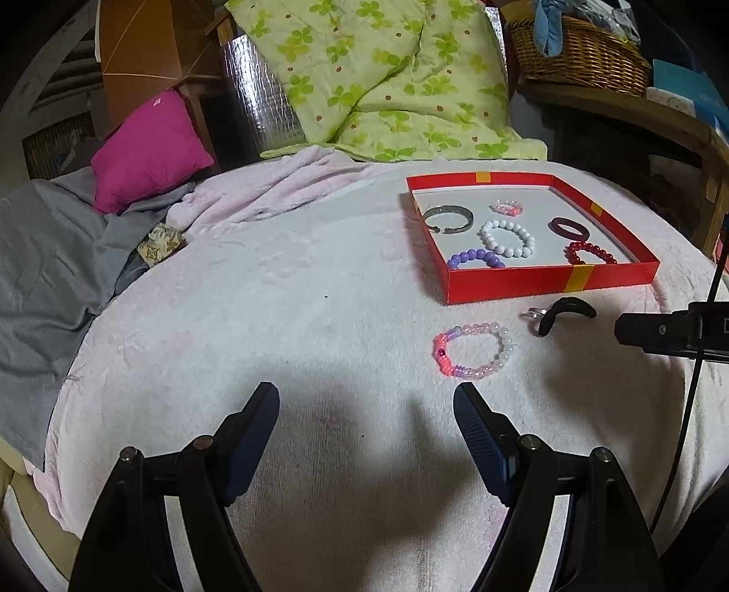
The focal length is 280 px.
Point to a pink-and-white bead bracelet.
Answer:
[473,349]

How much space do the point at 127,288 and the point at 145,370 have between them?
0.335 meters

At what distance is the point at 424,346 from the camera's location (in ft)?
0.643

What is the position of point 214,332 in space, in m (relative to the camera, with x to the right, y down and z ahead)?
(-0.148, 0.020, 0.248)

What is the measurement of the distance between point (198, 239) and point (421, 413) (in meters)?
0.535

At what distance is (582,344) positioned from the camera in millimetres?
162

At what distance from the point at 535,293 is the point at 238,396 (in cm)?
25.2

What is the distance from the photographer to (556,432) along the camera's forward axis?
0.416ft

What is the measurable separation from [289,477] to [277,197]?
0.513 m

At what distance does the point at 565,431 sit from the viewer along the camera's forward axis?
0.412ft

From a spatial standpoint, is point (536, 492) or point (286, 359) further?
point (286, 359)

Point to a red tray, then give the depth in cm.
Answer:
[546, 281], 19.5 cm

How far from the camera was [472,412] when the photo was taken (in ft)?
0.305

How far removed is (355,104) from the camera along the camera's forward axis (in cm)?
70.4

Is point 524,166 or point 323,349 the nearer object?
point 323,349

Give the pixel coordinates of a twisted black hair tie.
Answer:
(562,304)

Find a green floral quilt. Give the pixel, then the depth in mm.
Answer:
[387,78], 671 mm

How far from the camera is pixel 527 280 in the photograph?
196 millimetres

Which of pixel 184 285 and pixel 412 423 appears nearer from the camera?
pixel 412 423

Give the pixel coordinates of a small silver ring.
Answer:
(531, 313)

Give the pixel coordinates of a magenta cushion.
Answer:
[148,148]

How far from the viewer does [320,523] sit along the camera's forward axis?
0.118 m

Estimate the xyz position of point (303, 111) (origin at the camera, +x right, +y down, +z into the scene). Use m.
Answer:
(-0.199, -0.654, 0.723)
